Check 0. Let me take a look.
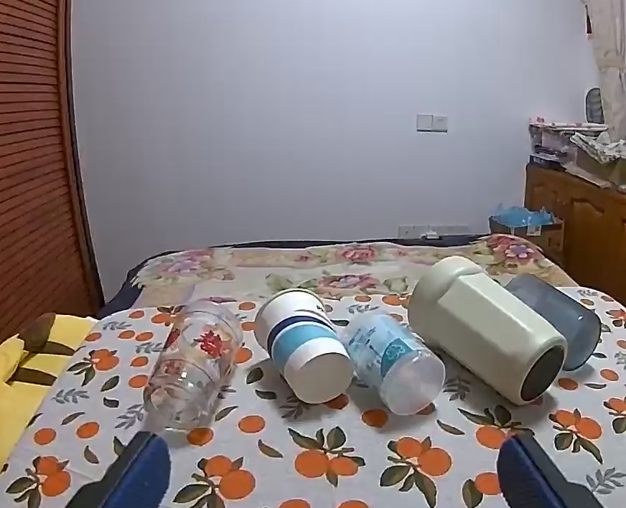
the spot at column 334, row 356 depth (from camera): 0.33 m
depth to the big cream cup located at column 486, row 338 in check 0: 0.33 m
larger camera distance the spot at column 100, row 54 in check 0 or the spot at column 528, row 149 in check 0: The spot at column 528, row 149 in check 0
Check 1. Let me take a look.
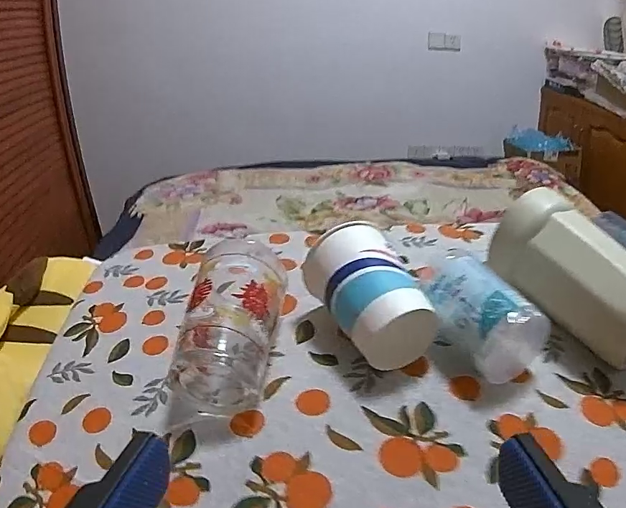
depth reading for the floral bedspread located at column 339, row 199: 1.22 m
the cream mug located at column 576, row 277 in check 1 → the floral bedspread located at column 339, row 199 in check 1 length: 0.98 m
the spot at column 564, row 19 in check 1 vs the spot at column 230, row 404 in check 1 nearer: The spot at column 230, row 404 in check 1
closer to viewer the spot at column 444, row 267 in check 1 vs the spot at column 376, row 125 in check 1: The spot at column 444, row 267 in check 1
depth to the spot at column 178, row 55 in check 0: 2.00 m
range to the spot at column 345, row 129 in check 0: 2.20 m
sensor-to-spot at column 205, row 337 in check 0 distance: 0.34 m
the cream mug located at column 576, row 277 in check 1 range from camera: 0.26 m
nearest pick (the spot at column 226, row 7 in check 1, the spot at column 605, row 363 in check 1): The spot at column 605, row 363 in check 1
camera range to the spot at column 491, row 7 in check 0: 2.03 m
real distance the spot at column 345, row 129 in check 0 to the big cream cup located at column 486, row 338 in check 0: 2.00 m
